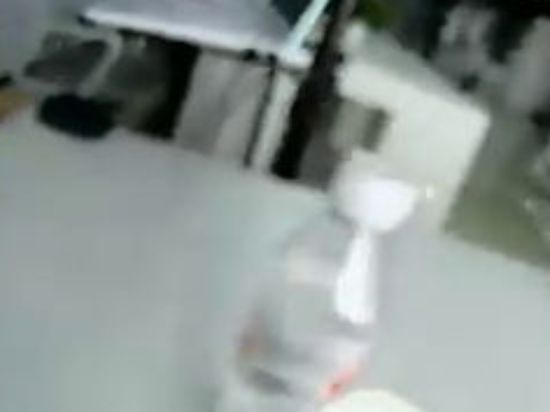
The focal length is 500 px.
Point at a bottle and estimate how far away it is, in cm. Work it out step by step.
Pixel: (311, 331)
Edges: (266, 284), (373, 330)
Span in pixels = sqrt((373 - 266)^2 + (330 - 284)^2) = 116 px
Physical span ≈ 5.0 cm
Distance from the camera = focal length * physical span / span in pixels = 500 * 5.0 / 116 = 21.6 cm
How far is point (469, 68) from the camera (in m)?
4.407
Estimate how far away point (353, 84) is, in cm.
189.1
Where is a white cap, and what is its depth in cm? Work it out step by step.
Pixel: (374, 199)
Edges: (336, 172), (404, 217)
Span in pixels = sqrt((404 - 336)^2 + (217 - 172)^2) = 82 px
Physical span ≈ 3.1 cm
Distance from the camera = focal length * physical span / span in pixels = 500 * 3.1 / 82 = 18.9 cm
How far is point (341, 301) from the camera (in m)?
0.196
